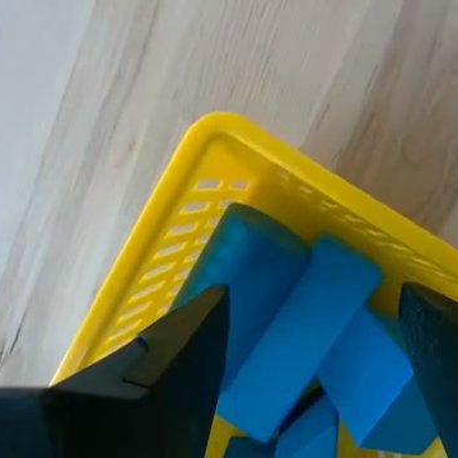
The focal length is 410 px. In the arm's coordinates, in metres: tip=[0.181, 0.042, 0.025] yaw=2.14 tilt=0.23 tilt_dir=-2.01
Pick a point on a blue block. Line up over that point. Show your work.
Blue block: pixel (340, 279)
Spot straight below the gripper: (323, 286)
Offset right in the picture ≈ 0.006 m
Offset up in the picture ≈ 0.001 m
Picture right, in the arm's axes = (cos(yaw), sin(yaw)) = (cos(2.14), sin(2.14)) = (-0.539, 0.842)
Picture up, in the arm's axes = (-sin(yaw), cos(yaw)) = (-0.842, -0.539)
Move = offset right × picture right + offset up × picture up = 0.006 × (-0.539, 0.842) + 0.001 × (-0.842, -0.539) = (-0.004, 0.005) m
New position = tip + move = (0.181, 0.042) + (-0.004, 0.005) = (0.177, 0.047) m
Distance to move = √((-0.004)² + 0.005²) = 0.006 m
Lined up before moving (within 0.02 m)? 0.006 < 0.02, so yes
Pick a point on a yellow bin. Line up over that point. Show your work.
Yellow bin: pixel (281, 188)
Spot straight below the gripper: (323, 286)
Offset right in the picture ≈ -0.015 m
Offset up in the picture ≈ 0.029 m
Picture right, in the arm's axes = (cos(yaw), sin(yaw)) = (cos(2.14), sin(2.14)) = (-0.539, 0.842)
Picture up, in the arm's axes = (-sin(yaw), cos(yaw)) = (-0.842, -0.539)
Move = offset right × picture right + offset up × picture up = -0.015 × (-0.539, 0.842) + 0.029 × (-0.842, -0.539) = (-0.016, -0.028) m
New position = tip + move = (0.181, 0.042) + (-0.016, -0.028) = (0.165, 0.014) m
Distance to move = √((-0.016)² + (-0.028)²) = 0.032 m
Lined up before moving (within 0.02 m)? 0.032 ≥ 0.02, so no
